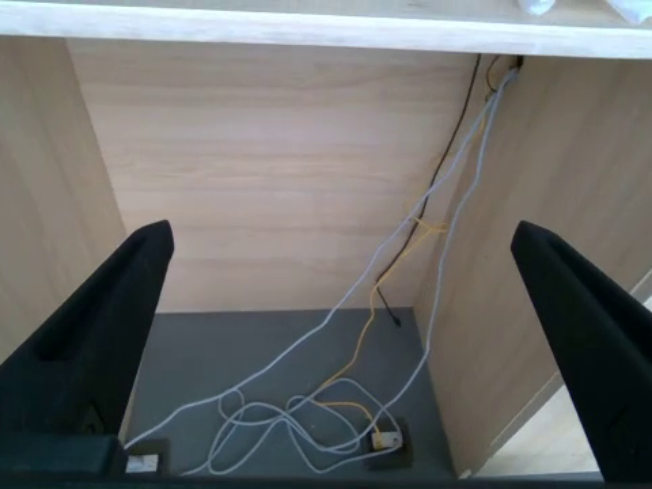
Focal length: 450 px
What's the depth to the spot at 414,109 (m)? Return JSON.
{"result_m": 0.890}
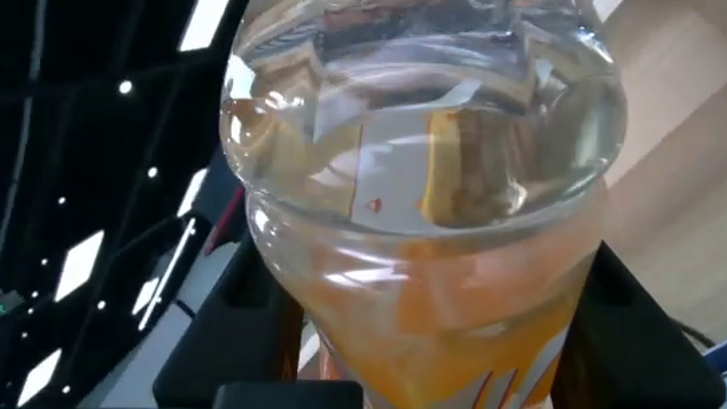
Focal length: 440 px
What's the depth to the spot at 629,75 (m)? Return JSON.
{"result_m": 0.444}
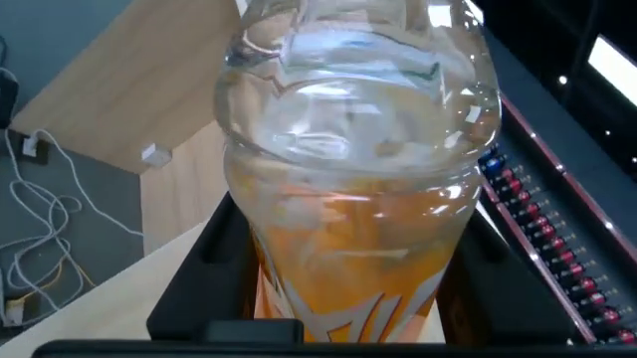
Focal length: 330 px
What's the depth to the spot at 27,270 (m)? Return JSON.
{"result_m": 0.950}
